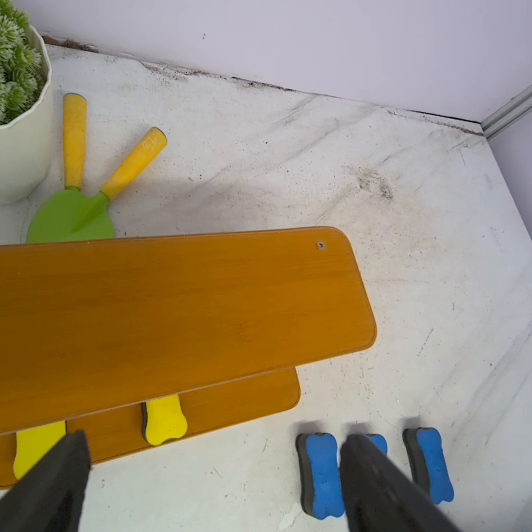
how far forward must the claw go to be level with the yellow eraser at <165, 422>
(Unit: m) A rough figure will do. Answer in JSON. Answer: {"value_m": 0.14}
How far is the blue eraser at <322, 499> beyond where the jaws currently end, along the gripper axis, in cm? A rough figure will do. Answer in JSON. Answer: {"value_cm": 13}
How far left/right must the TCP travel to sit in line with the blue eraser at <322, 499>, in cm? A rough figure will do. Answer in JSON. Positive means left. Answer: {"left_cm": -10}
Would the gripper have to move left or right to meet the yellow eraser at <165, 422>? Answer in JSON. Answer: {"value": "left"}
